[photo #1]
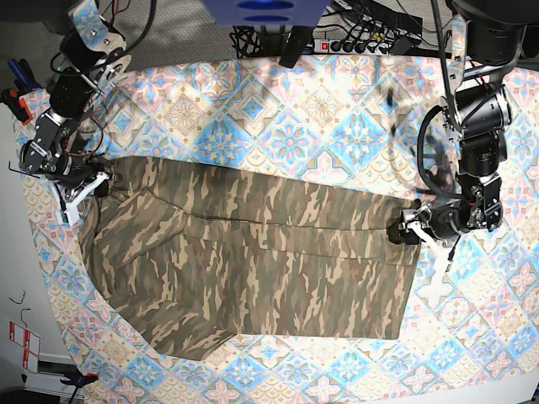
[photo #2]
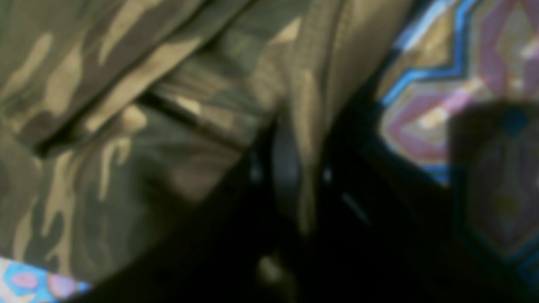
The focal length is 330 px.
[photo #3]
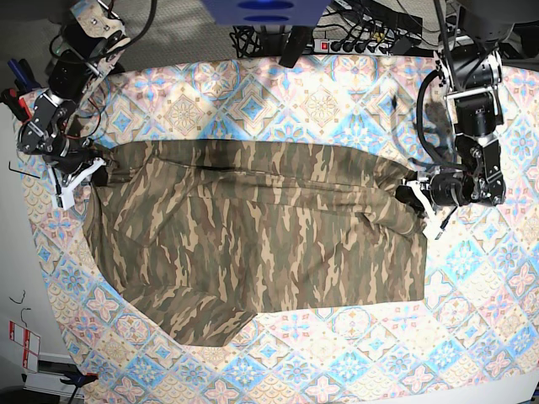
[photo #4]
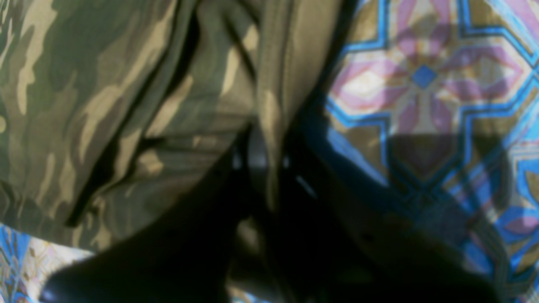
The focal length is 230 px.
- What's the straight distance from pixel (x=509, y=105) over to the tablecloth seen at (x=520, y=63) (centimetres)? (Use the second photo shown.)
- about 1.2 centimetres
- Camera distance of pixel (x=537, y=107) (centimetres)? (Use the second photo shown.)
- about 8.3 centimetres
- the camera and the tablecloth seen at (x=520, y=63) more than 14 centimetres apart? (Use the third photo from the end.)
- no
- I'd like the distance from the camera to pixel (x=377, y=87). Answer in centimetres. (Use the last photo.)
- about 9.8 centimetres
